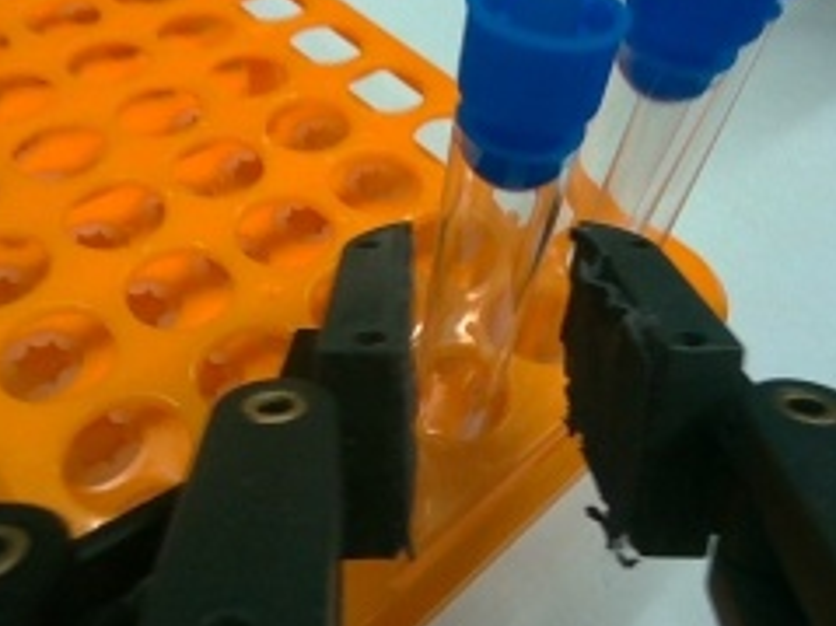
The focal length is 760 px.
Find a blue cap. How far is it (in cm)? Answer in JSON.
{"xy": [543, 22], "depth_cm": 6.7}
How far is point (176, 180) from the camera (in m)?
0.151
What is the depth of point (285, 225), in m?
0.147
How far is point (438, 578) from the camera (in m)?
0.108
